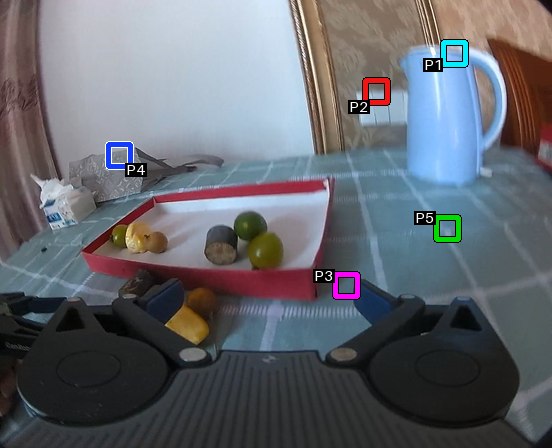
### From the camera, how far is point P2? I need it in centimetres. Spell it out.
Fifty-eight centimetres.

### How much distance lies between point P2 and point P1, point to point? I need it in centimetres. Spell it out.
Thirty-three centimetres.

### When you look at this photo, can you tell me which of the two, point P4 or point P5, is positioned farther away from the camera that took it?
Point P4.

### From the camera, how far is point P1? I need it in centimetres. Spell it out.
Twenty-six centimetres.

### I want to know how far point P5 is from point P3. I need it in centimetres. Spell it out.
Fifteen centimetres.

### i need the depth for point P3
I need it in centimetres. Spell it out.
Twenty-one centimetres.

